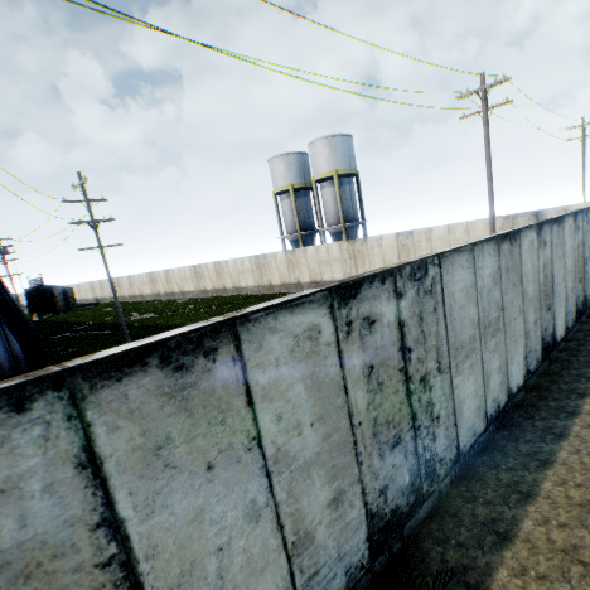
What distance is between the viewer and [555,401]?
8.25 meters

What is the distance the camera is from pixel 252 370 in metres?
3.46

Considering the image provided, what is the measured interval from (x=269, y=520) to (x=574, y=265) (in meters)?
12.3

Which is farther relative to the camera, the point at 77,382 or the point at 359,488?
the point at 359,488

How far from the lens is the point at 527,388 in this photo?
8677 millimetres

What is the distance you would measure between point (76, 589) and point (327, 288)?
3.06m

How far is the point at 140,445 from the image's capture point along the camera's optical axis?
2779mm

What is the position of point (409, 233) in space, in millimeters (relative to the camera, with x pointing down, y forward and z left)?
(-3870, 26120, -7443)

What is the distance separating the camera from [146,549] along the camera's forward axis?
9.05ft

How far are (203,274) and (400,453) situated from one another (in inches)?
1630

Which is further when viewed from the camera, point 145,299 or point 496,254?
point 145,299

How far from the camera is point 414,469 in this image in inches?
206

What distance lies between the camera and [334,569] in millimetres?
4071

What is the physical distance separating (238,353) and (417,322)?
9.63ft

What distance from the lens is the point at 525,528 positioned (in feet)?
16.5

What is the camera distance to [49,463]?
2.42m

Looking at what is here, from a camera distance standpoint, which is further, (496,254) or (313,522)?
(496,254)

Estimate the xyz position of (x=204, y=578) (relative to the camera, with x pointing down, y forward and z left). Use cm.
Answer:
(225, 304, 71)

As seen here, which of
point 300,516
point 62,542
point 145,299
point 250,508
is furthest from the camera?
point 145,299

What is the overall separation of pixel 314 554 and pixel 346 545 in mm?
522

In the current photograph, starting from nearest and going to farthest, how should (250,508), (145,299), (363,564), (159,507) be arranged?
(159,507) → (250,508) → (363,564) → (145,299)

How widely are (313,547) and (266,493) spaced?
97 centimetres

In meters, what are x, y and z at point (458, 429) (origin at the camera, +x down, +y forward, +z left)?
(2.19, 6.19, -2.66)
